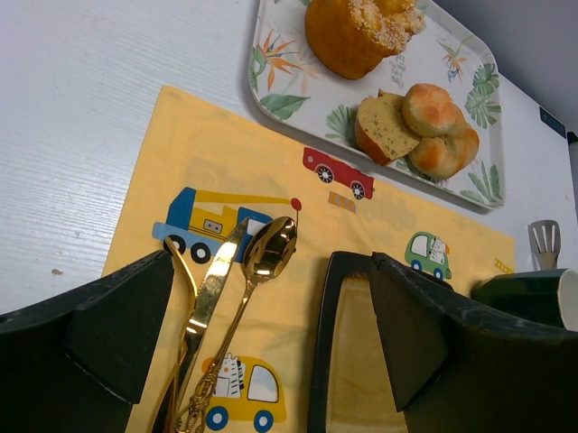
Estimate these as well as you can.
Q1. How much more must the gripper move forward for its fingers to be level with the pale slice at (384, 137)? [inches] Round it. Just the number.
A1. 9

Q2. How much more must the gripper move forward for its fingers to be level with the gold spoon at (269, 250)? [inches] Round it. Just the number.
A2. 4

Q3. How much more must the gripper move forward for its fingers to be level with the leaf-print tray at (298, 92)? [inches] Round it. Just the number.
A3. 11

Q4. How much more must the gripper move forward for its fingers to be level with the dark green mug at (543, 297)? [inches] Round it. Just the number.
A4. 4

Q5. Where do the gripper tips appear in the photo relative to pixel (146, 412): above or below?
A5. above

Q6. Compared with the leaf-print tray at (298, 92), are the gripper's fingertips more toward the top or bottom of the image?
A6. bottom

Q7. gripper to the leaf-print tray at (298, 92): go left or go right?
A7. right

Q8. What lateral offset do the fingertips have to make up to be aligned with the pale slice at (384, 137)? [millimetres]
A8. right 116

